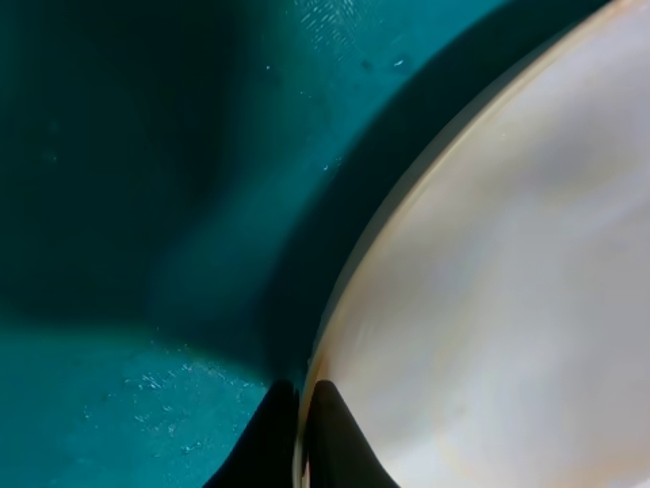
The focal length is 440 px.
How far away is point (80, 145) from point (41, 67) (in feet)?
0.04

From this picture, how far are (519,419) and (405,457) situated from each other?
0.03 m

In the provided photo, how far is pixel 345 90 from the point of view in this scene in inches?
2.96

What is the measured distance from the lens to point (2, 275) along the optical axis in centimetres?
7.5

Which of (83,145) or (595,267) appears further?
(595,267)

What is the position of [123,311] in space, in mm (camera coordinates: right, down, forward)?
(-39, 13, 84)

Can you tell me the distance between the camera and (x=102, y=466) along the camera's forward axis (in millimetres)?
99

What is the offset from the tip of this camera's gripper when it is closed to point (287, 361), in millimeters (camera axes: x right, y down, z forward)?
(-3, -8, 3)

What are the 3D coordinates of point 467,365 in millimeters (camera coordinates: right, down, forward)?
(34, 29, 107)

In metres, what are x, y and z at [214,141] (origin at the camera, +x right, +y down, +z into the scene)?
(-0.019, -0.018, 0.075)

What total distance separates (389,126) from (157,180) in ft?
0.14

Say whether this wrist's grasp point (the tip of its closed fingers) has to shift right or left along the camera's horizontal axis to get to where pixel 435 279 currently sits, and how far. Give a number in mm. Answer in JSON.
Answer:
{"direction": "right", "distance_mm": 29}

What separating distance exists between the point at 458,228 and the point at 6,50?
0.274 feet

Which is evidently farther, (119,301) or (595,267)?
(595,267)

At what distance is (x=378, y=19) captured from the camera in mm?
72

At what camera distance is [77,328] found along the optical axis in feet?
0.27

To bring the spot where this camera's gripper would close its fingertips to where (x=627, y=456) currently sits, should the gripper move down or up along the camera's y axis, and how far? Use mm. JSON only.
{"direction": "down", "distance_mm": 32}

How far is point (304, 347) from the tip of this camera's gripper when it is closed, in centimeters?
1.1

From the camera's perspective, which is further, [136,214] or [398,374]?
[398,374]

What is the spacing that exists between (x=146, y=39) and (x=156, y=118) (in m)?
0.01

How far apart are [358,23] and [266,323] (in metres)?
0.06

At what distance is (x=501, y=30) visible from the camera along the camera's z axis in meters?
0.08

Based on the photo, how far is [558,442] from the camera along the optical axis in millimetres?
129

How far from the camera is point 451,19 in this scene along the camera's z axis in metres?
0.07

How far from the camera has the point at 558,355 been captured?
11.3 centimetres
